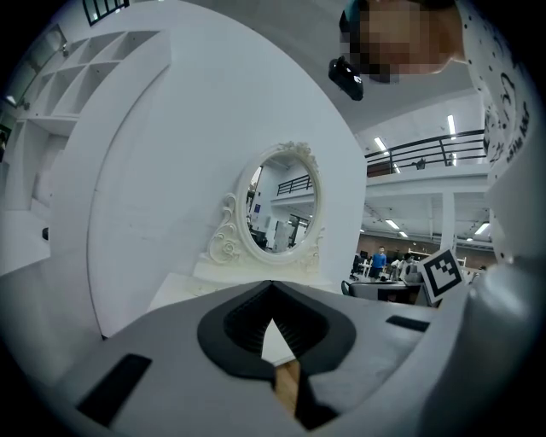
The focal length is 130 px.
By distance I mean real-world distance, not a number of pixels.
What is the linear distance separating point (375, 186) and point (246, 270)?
11.723ft

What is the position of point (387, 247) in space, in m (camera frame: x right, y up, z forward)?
(5.449, -1.346, 4.828)

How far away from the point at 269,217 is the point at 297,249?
0.25 meters

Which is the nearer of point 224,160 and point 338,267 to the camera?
point 224,160

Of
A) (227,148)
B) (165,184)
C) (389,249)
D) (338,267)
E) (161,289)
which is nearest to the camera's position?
(161,289)

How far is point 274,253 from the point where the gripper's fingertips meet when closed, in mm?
593

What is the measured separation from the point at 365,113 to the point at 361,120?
0.31 metres

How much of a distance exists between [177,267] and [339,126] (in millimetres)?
1537

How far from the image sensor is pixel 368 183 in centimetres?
280.9

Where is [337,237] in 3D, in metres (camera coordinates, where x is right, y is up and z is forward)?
(0.498, -0.146, 0.921)

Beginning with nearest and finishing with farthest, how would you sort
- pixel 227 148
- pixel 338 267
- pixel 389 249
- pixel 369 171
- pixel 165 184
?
pixel 165 184 < pixel 227 148 < pixel 338 267 < pixel 369 171 < pixel 389 249

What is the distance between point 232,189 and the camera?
595mm

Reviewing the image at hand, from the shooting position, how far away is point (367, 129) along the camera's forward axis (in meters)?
3.59

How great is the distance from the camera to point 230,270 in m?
0.54

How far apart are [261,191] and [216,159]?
0.27 meters

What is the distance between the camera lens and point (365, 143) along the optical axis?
4.29 metres

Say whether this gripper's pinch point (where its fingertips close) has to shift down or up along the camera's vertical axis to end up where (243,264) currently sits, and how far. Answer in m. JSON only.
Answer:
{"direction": "down", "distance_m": 0.166}

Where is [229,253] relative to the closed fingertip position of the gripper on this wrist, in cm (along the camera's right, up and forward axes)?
(-19.9, -10.0, 43.9)

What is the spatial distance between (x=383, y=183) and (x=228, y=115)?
339.6 cm

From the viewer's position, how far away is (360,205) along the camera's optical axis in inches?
42.87

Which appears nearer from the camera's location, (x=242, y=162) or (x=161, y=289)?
(x=161, y=289)

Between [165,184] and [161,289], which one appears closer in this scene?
[161,289]

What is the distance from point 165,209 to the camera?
47.6 cm

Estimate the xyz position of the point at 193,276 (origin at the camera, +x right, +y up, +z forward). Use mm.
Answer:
(-287, -213, 404)

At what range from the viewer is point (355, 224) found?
1048mm

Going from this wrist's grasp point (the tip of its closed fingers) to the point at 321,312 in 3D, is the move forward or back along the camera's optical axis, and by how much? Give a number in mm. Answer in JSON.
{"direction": "back", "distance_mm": 55}

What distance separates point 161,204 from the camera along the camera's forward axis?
0.47m
